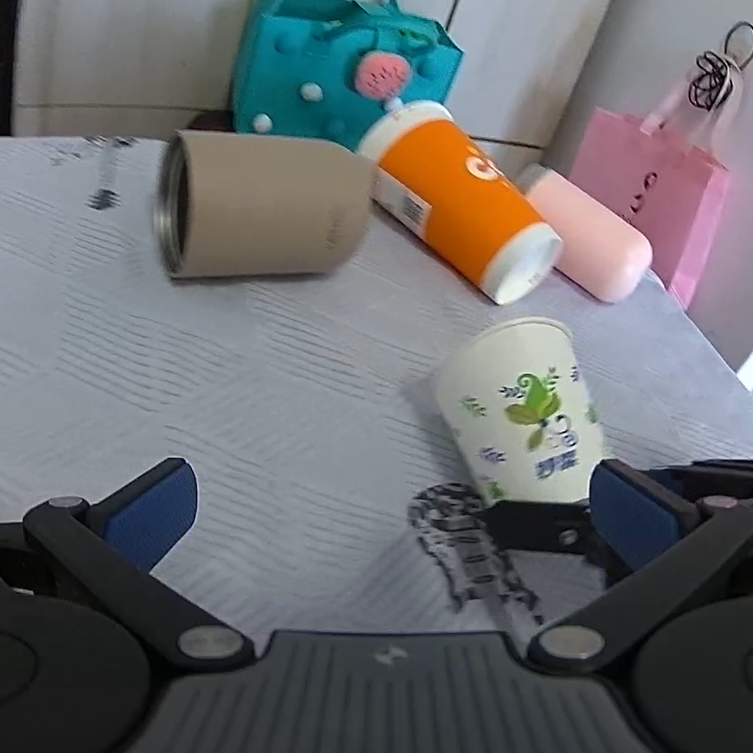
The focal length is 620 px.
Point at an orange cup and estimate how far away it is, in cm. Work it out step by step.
Location: (461, 198)
Edges: (377, 121), (539, 284)
Apparent size = sqrt((539 - 377)**2 + (284 - 121)**2) = 230 px
Actual size ~ 15.4 cm
Distance = focal length * actual size / apparent size = 620 * 15.4 / 230 = 41.5 cm
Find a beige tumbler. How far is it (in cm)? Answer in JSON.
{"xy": [256, 208], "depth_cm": 28.7}
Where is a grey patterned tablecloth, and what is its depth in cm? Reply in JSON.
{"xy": [8, 348], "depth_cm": 24.1}
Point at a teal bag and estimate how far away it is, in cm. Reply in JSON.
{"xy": [329, 52], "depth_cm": 73.9}
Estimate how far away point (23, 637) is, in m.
0.053
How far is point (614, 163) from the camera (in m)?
1.012
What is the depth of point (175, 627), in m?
0.062
